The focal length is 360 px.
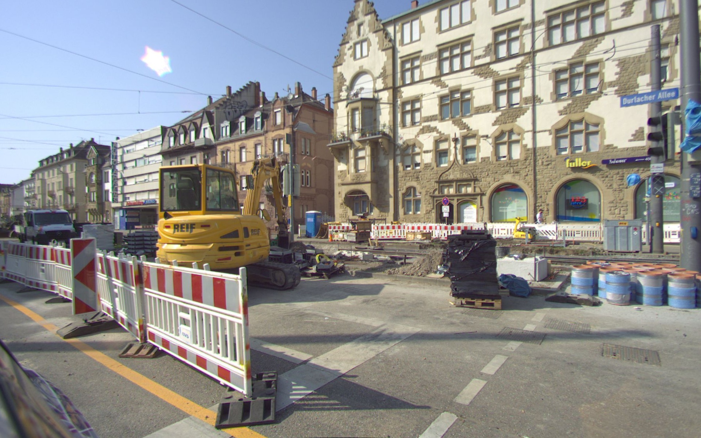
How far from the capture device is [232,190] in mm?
7803

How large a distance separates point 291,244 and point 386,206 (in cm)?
2044

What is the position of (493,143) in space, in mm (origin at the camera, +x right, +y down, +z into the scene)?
(10912, -5267, 26799)

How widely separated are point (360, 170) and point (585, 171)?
16945 millimetres

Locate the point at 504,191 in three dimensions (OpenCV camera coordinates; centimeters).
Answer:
(1181, -190, 2696)

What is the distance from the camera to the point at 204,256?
6371 mm

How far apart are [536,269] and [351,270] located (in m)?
4.34

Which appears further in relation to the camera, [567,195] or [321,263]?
[567,195]

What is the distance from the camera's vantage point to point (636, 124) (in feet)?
71.4

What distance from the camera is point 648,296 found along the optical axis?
5.82m

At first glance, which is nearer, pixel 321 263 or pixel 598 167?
pixel 321 263

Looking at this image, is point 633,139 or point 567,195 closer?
point 633,139

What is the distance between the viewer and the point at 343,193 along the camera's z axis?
110ft

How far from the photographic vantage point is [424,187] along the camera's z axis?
30051mm

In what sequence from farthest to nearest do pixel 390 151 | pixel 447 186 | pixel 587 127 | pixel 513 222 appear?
pixel 390 151 → pixel 447 186 → pixel 513 222 → pixel 587 127

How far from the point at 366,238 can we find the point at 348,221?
14.0m

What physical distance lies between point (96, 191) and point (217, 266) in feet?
262

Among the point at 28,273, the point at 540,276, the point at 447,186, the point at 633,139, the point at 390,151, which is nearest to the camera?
the point at 540,276

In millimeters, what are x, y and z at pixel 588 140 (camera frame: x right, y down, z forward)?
(15653, -4820, 23423)

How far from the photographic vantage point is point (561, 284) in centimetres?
714

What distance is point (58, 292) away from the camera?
731cm

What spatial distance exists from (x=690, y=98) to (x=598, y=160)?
1948cm

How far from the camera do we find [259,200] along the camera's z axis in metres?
9.09
